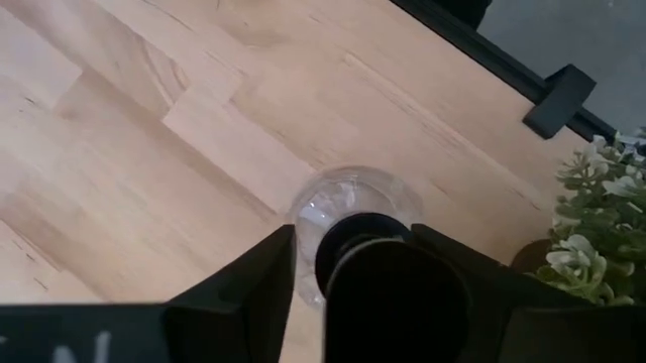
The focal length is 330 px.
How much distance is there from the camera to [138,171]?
26.4cm

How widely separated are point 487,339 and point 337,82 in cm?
23.3

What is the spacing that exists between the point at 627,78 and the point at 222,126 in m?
0.332

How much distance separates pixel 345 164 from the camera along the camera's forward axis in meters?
0.262

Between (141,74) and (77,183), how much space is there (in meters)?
0.104

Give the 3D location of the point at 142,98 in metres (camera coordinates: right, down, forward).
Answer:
(-0.151, -0.072, 0.269)

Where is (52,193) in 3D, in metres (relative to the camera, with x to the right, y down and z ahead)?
(-0.223, 0.007, 0.264)

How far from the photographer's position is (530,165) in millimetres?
259

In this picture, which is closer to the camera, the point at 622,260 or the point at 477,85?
the point at 622,260

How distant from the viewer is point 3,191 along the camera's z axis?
10.44 inches

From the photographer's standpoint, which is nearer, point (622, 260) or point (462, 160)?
point (622, 260)

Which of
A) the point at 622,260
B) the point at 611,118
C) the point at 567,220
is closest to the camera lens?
the point at 622,260

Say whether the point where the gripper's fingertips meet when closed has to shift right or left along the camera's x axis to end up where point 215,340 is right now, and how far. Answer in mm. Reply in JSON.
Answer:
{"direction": "left", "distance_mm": 26}

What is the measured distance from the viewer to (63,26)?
275 millimetres

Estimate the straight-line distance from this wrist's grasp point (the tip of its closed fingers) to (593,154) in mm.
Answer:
114

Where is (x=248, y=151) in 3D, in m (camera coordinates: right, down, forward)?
(-0.062, -0.026, 0.264)

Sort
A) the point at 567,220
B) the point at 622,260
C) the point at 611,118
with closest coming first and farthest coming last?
the point at 622,260
the point at 567,220
the point at 611,118

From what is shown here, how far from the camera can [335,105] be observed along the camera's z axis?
0.266 metres

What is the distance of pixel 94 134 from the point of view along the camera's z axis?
0.877 feet

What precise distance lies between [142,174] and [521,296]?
27.7 centimetres

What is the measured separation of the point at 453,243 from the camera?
0.296 ft

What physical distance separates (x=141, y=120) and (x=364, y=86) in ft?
0.609

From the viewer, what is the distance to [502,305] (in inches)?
2.36

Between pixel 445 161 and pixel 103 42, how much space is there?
0.301 m

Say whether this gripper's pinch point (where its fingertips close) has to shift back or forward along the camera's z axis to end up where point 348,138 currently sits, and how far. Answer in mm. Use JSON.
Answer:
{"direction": "forward", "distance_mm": 154}

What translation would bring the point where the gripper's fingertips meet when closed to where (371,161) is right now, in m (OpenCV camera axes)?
(0.027, -0.037, 0.152)
